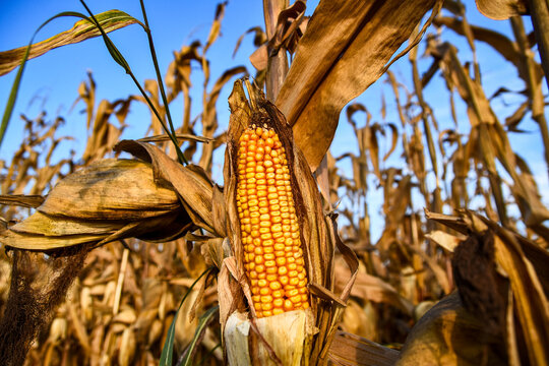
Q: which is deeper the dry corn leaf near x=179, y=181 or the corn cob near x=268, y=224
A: The dry corn leaf sits farther back.
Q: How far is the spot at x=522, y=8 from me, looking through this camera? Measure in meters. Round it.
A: 0.38 meters, roughly.
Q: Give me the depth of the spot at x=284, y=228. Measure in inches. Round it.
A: Estimated at 13 inches.
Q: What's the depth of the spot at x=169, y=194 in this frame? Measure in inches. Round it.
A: Looks like 16 inches.
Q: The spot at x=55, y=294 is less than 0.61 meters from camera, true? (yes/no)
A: Yes.
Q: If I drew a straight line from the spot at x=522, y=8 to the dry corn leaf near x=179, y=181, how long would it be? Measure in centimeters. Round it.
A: Approximately 34 centimeters.
